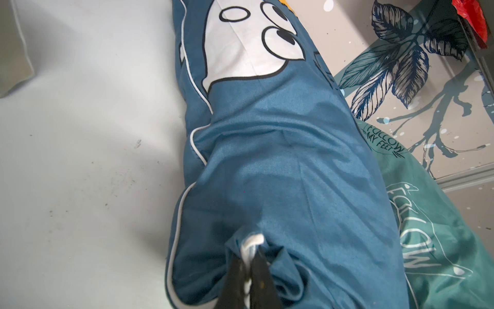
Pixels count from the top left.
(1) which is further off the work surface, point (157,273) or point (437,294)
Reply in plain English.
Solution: The one that's higher is point (437,294).
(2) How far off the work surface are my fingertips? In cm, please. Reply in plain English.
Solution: To bring its tips level with the work surface, the hand must descend 12.1 centimetres.
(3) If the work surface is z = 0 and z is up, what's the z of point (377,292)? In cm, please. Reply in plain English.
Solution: Point (377,292) is 14.5 centimetres above the work surface.
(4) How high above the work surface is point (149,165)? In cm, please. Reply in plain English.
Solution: Measured up from the work surface, point (149,165) is at 0.0 centimetres.
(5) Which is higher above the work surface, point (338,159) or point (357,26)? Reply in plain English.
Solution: Of point (338,159) and point (357,26), point (357,26) is higher.
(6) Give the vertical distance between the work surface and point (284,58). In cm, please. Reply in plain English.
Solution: Point (284,58) is 15.3 centimetres above the work surface.
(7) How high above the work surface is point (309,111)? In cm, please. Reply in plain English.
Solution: Relative to the work surface, the height of point (309,111) is 15.1 centimetres.
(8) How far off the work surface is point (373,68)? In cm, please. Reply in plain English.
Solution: Relative to the work surface, the height of point (373,68) is 19.6 centimetres.
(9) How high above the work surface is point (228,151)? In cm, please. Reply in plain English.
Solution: Point (228,151) is 11.1 centimetres above the work surface.
